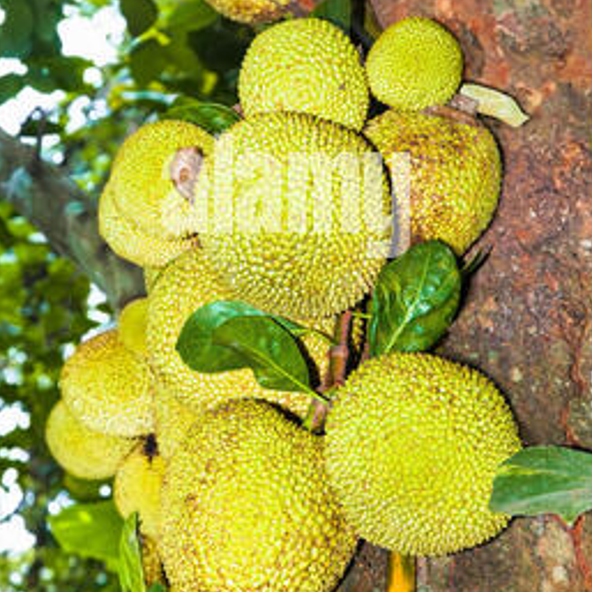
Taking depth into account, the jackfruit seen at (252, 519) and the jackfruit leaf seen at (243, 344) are 0.2m apart.
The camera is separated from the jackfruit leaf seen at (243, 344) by 1.5m.
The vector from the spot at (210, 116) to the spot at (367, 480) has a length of 0.6m.
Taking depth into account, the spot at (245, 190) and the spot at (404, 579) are 0.4m apart.
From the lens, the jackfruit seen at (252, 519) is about 1.4m away.
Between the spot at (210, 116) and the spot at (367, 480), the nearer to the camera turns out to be the spot at (367, 480).
